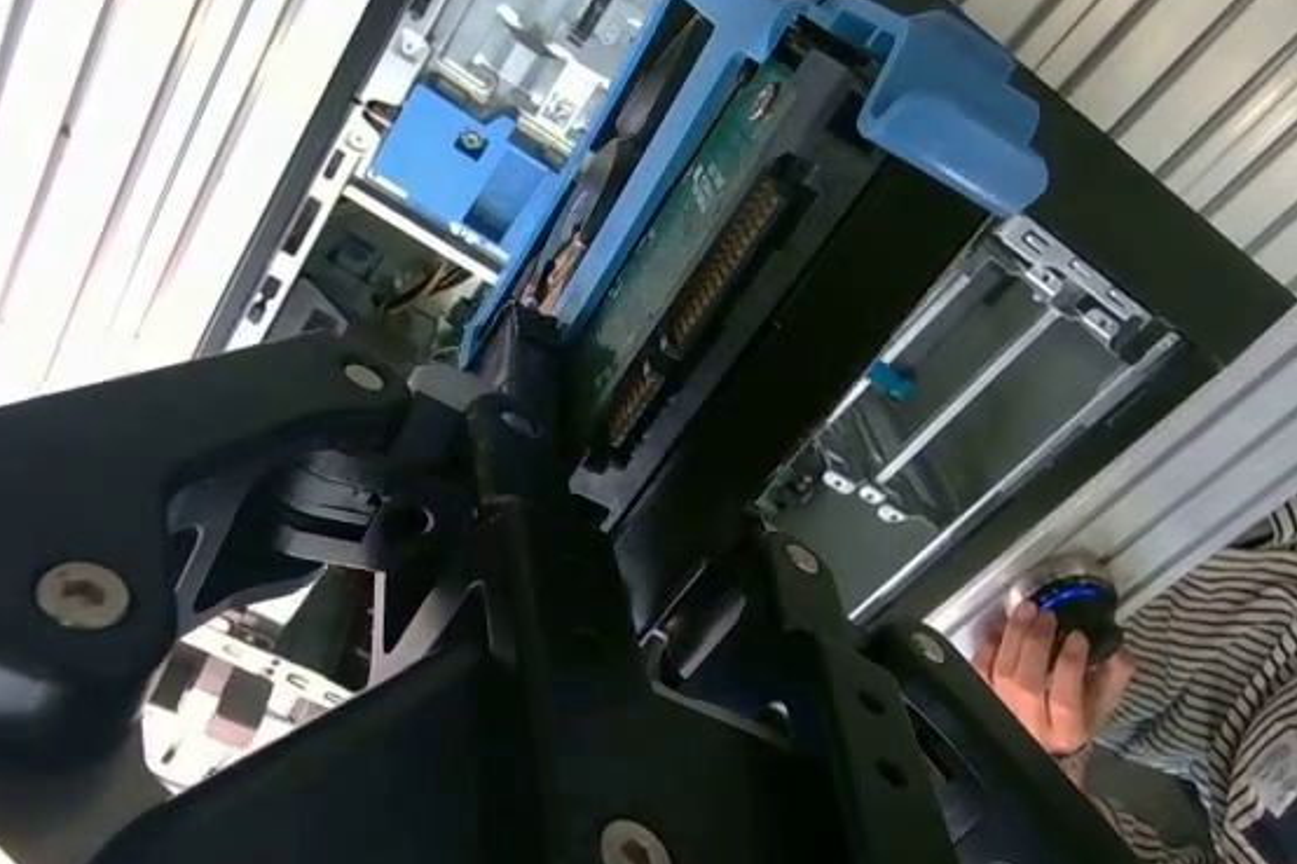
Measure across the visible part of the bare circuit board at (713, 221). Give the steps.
True size ≈ 5.3 cm
Endpoints: (580, 430), (794, 95)
Apparent size = sqrt((794 - 580)^2 + (430 - 95)^2) = 398 px
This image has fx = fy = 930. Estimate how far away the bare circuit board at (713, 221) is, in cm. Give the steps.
Depth = focal length * true size / apparent size = 930 * 5.3 / 398 = 12.4 cm
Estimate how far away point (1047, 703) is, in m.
0.639
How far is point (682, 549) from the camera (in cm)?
12.8
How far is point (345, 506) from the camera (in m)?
0.108
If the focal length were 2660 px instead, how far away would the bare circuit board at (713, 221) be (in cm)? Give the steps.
Depth = focal length * true size / apparent size = 2660 * 5.3 / 398 = 35.4 cm
